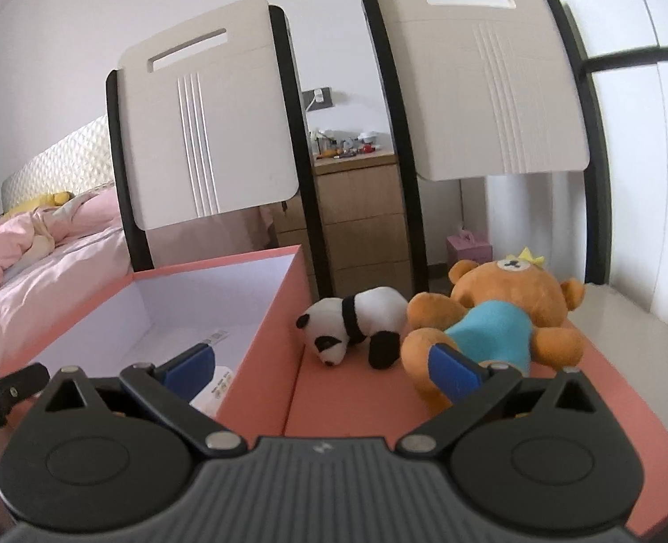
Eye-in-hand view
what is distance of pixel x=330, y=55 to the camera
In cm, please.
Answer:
Its depth is about 112.8 cm.
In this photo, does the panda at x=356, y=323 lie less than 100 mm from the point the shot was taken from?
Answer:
no
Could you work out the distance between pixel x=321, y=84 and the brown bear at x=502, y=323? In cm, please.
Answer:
~124.7 cm
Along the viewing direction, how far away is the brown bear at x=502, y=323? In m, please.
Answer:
Approximately 0.224 m.
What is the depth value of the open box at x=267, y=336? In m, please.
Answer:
Depth: 0.251 m.
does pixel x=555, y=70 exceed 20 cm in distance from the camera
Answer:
yes
